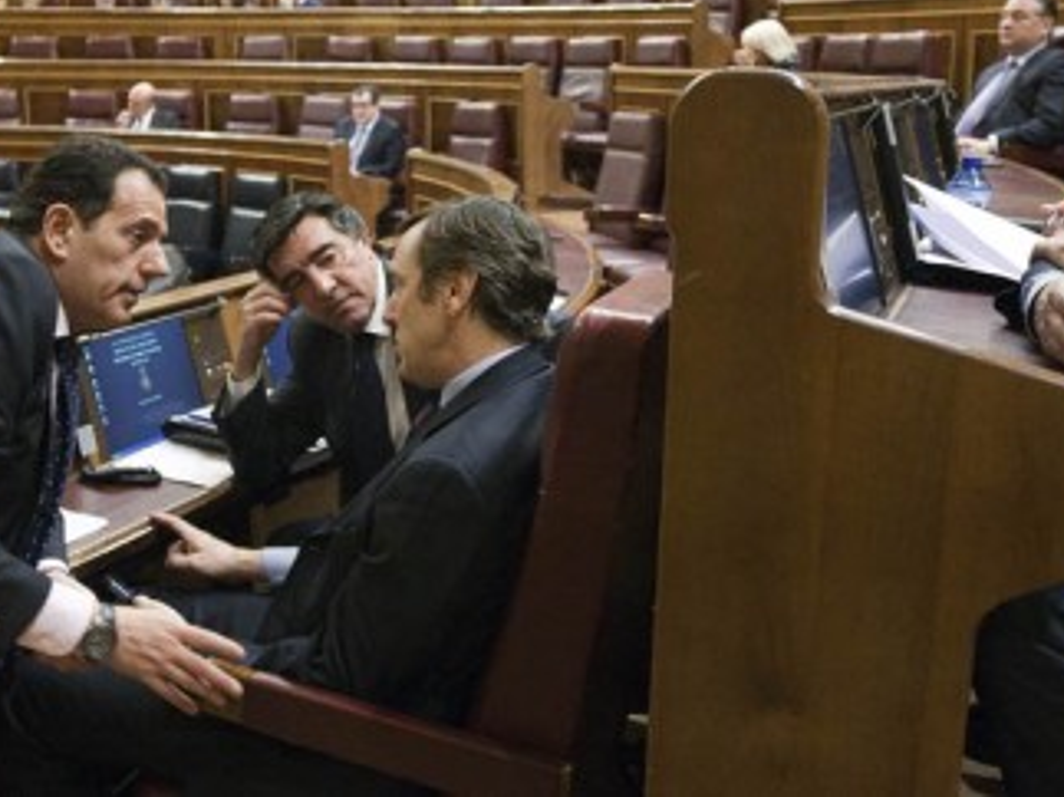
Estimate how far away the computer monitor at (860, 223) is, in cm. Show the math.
Opposite edges: (853, 110), (865, 313)
Actual size ≈ 17.8 cm
Size in the image = √((865 − 853)² + (313 − 110)²) = 203 px
Focal length ≈ 1240 px
Depth = focal length × actual size ÷ size in the image = 1240 × 17.8 ÷ 203 = 108.7 cm
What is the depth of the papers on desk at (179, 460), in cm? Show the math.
Opposite edges: (110, 461), (233, 474)
Actual size ≈ 17.5 cm
Size in the image = √((233 − 110)² + (474 − 461)²) = 124 px
Depth = focal length × actual size ÷ size in the image = 1240 × 17.5 ÷ 124 = 175.0 cm
